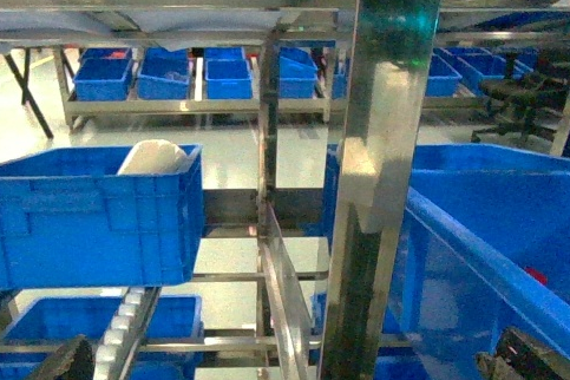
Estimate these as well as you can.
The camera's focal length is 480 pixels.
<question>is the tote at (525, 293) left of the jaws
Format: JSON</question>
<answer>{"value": false}</answer>
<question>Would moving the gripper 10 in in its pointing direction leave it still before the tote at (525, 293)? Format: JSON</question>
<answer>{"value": false}</answer>
